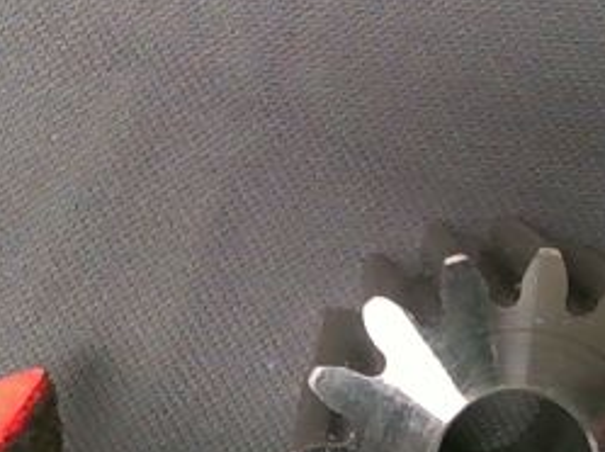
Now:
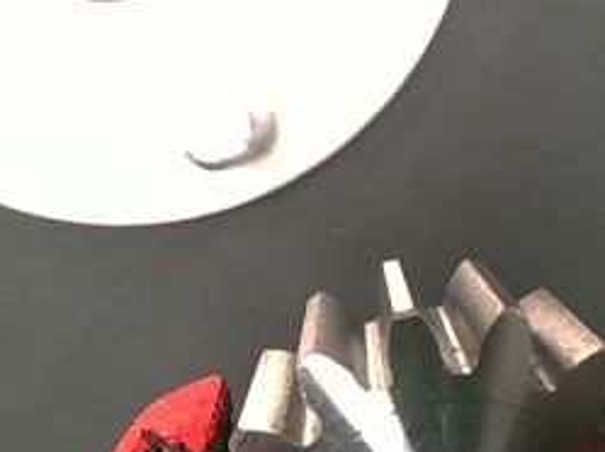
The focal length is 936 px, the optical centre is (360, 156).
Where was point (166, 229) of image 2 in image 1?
out of view
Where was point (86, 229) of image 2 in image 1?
out of view
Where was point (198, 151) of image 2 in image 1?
out of view
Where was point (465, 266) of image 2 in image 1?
on the gripper
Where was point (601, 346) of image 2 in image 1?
on the gripper
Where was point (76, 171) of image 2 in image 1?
out of view
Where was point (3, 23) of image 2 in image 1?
out of view
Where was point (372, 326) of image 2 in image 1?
on the gripper
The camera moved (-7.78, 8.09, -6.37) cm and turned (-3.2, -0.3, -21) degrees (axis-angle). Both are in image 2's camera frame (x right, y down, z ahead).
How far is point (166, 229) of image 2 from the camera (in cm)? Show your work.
Match in image 1: out of view, so can't triangulate
Depth ~ 18.9 cm
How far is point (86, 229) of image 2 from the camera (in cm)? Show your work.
Match in image 1: out of view, so can't triangulate
Depth ~ 19.0 cm
